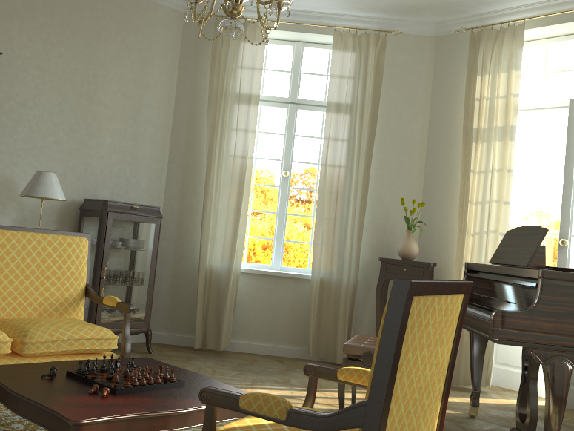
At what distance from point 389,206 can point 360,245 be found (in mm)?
544

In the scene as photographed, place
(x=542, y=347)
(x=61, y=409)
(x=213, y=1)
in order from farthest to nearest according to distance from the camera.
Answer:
1. (x=542, y=347)
2. (x=213, y=1)
3. (x=61, y=409)

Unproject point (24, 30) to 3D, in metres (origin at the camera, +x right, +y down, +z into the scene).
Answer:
(-2.34, -1.64, 5.73)

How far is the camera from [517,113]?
19.9 ft

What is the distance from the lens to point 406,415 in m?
1.92

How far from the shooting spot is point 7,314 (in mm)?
3779

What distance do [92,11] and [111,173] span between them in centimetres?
156

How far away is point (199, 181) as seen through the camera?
6.88 metres

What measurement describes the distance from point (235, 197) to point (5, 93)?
7.75 ft

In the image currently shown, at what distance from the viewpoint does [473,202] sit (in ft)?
20.7

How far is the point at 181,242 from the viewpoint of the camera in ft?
22.5

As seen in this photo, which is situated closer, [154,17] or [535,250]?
[535,250]

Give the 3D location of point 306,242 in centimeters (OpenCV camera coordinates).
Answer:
(22, 30, 717)

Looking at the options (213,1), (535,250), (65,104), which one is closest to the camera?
(213,1)

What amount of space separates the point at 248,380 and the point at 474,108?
3350mm

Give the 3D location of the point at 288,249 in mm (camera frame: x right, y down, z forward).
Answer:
(15, 371, 7174)

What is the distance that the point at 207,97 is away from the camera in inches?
272

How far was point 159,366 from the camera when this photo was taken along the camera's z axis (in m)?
2.89

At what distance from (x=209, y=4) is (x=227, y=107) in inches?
44.7

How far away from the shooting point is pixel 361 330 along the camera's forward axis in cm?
683

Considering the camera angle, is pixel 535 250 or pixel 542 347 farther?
pixel 535 250

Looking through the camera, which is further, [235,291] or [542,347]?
[235,291]

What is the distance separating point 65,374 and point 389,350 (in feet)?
5.48
